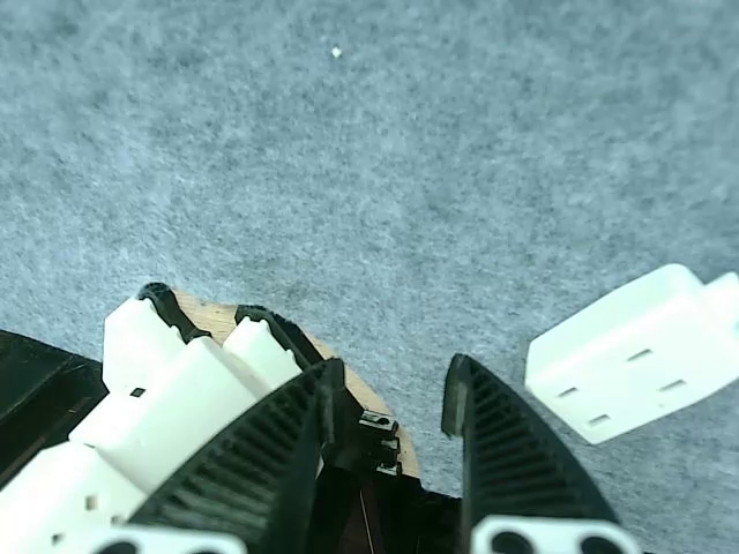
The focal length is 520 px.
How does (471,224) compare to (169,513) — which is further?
(471,224)

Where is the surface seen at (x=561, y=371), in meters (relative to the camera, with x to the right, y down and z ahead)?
(0.048, 0.025, 0.139)

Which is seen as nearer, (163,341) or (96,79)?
(96,79)

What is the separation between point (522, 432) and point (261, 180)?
0.10 metres

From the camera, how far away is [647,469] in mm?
178

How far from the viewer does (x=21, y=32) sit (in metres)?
0.15

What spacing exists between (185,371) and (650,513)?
17.2cm

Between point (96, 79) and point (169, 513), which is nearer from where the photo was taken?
point (169, 513)

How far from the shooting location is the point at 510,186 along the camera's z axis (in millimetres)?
135

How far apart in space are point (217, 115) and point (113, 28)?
3.6 centimetres

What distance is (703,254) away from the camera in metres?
0.13

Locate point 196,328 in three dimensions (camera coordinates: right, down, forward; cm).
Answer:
(-7.8, 2.1, 22.0)

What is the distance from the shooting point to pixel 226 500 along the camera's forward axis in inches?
3.29

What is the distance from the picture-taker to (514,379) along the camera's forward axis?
174 millimetres

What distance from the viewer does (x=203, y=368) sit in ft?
0.57

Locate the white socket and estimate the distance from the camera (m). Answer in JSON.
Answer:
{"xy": [634, 351], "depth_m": 0.128}

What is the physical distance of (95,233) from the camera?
0.649ft

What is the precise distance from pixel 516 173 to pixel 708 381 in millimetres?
69
